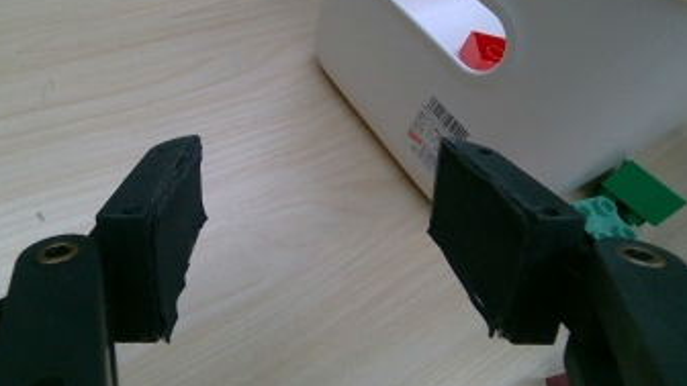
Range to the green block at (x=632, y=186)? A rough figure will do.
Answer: That's 9 inches.
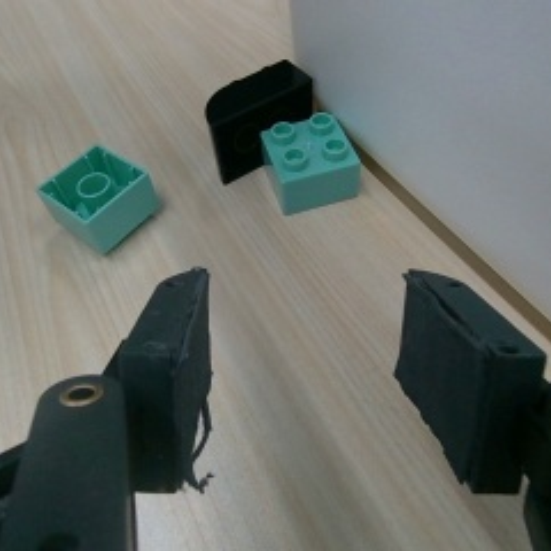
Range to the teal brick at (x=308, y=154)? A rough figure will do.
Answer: That's 8 inches.
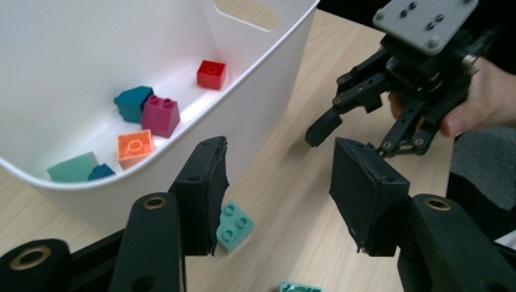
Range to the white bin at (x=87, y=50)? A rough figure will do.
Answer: That's 10 inches.
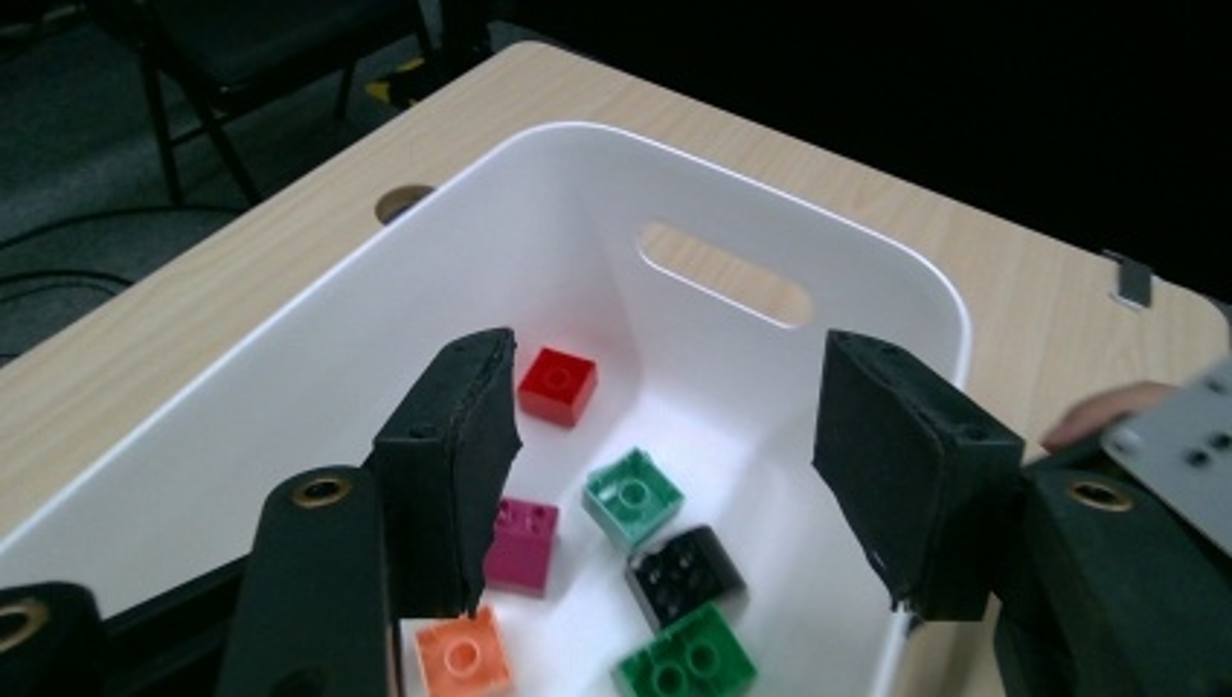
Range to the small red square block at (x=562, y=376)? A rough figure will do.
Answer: That's 13 inches.
